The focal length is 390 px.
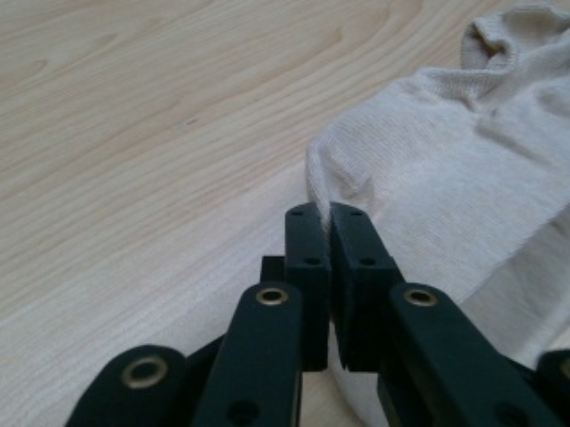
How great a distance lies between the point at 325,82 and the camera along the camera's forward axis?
0.249 meters

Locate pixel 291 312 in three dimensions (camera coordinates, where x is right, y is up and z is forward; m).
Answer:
(0.001, -0.017, 0.068)

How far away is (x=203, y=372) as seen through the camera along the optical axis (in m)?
0.065

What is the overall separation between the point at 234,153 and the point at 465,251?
142 millimetres

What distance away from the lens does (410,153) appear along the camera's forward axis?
0.136 meters

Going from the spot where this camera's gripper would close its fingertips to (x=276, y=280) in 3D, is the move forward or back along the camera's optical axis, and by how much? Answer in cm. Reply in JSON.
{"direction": "back", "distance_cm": 2.8}

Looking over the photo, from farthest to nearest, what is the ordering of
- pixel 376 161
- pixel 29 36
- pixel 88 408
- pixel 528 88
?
1. pixel 29 36
2. pixel 528 88
3. pixel 376 161
4. pixel 88 408

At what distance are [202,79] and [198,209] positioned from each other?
10.4 centimetres

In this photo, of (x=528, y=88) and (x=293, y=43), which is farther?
(x=293, y=43)

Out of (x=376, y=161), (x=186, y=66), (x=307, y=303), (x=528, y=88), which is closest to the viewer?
(x=307, y=303)

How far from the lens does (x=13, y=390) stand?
143 millimetres

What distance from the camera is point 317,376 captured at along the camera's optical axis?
145 millimetres

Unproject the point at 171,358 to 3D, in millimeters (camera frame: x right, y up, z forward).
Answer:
(-18, -23, 60)

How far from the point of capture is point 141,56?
0.265m

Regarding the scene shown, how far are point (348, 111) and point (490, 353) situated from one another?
4.00 inches

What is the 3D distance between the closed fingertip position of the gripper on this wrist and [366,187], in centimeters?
2.5

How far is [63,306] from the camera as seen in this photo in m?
0.162

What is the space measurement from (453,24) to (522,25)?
140 millimetres

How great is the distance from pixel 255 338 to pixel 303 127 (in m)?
0.178

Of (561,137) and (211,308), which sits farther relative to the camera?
(211,308)

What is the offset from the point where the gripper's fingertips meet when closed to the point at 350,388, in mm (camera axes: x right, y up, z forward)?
(13, -54, 22)

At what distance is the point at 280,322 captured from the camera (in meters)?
0.065

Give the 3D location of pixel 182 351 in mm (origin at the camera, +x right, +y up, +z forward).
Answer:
(-40, -54, 152)

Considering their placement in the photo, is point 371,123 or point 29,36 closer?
point 371,123

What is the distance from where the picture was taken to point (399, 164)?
0.435ft

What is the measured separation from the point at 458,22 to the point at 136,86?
24.0 centimetres

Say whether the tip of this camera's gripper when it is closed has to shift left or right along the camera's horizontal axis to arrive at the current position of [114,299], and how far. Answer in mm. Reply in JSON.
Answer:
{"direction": "left", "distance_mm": 82}
